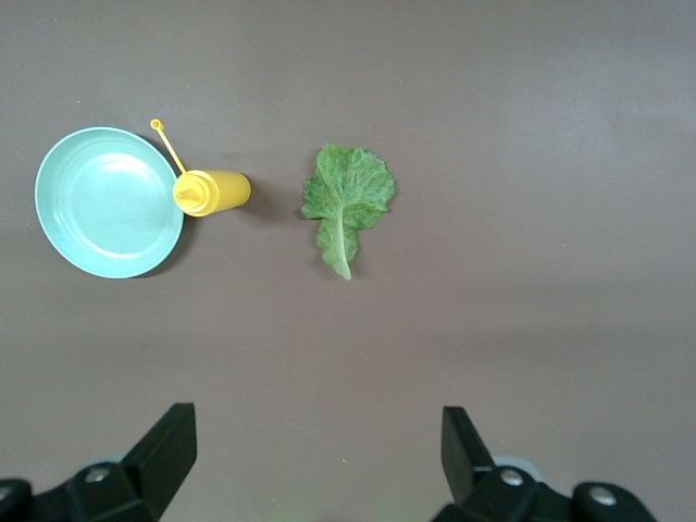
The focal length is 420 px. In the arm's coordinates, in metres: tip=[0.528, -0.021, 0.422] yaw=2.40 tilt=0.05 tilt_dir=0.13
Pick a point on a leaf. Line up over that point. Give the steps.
Leaf: pixel (349, 190)
Going straight down, the gripper lands at: (350, 259)
Gap right in the picture ~ 0.000 m
Gap up in the picture ~ 0.091 m
Picture right, in the arm's axes = (cos(yaw), sin(yaw)) = (cos(2.40), sin(2.40)) = (-0.737, 0.675)
Picture up, in the arm's axes = (-sin(yaw), cos(yaw)) = (-0.675, -0.737)
Move = gap right * picture right + gap up * picture up = 0.000 * (-0.737, 0.675) + 0.091 * (-0.675, -0.737) = (-0.061, -0.067) m
New position = tip + move = (0.528, -0.021) + (-0.061, -0.067) = (0.467, -0.088) m
Distance to move = sqrt((-0.061)**2 + (-0.067)**2) = 0.091 m
Lined up before moving (within 0.02 m)? 0.091 >= 0.02, so no
